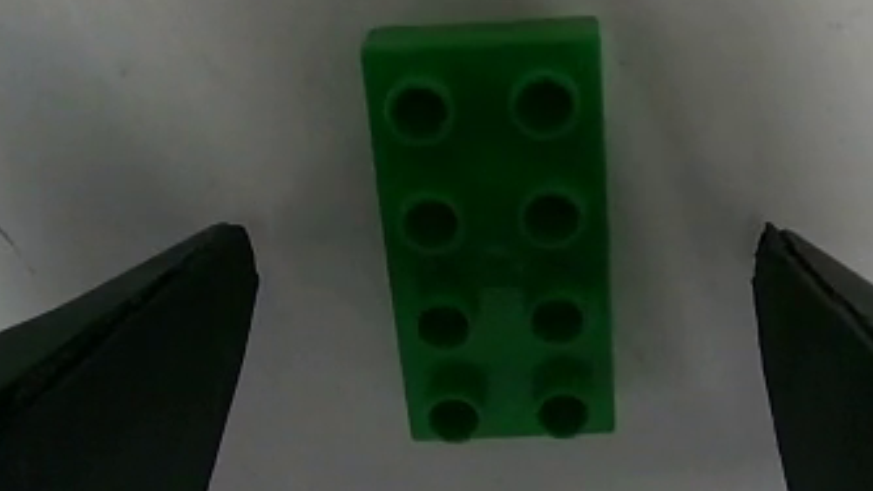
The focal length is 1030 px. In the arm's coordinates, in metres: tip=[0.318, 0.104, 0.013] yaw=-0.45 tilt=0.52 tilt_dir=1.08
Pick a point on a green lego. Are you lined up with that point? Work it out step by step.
Green lego: at (482, 108)
Where the gripper would land: (501, 249)
Error right in the image: about -0.003 m
Error up in the image: about 0.024 m
Image right, in the arm's axes = (cos(yaw), sin(yaw)) = (cos(-0.45), sin(-0.45)) = (0.900, -0.435)
Image up, in the arm's axes = (-sin(yaw), cos(yaw)) = (0.435, 0.900)
Move = error right * image right + error up * image up = -0.003 * (0.900, -0.435) + 0.024 * (0.435, 0.900) = (0.008, 0.023) m
New position = tip + move = (0.318, 0.104) + (0.008, 0.023) = (0.326, 0.127) m
Distance to move = sqrt(0.008^2 + 0.023^2) = 0.024 m
Lined up (within 0.02 m)? 0.024 >= 0.02, so no
